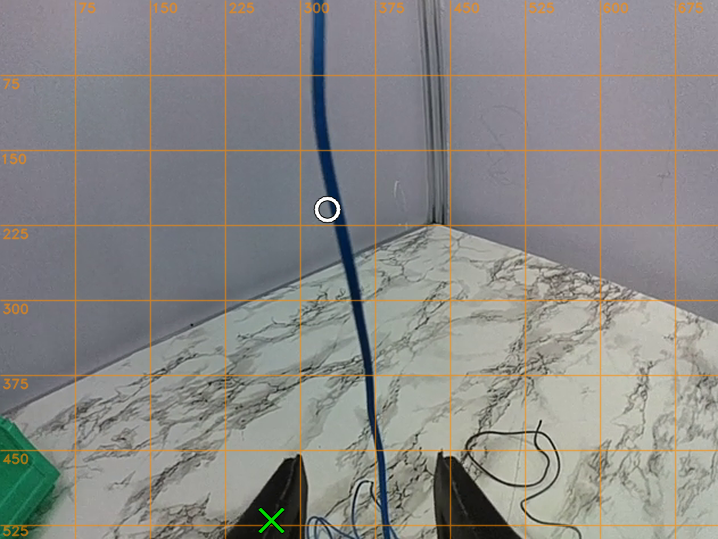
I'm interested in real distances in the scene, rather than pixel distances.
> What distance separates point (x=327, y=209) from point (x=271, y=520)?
23.8 inches
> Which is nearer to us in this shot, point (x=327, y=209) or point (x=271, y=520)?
point (x=271, y=520)
